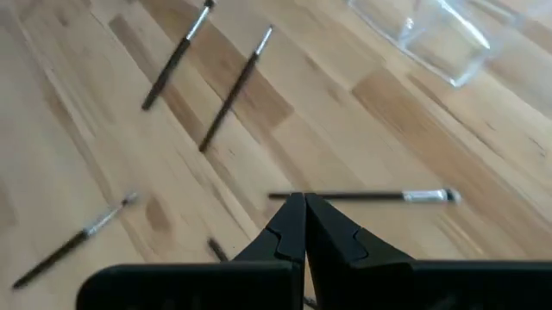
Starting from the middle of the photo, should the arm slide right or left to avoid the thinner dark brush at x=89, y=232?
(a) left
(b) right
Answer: b
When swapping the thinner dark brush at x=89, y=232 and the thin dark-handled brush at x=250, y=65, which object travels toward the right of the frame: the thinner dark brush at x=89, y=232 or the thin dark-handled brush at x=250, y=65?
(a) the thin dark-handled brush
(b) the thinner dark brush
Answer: b
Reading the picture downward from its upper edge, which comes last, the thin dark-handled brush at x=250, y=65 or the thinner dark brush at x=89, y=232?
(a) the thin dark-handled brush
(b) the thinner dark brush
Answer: b
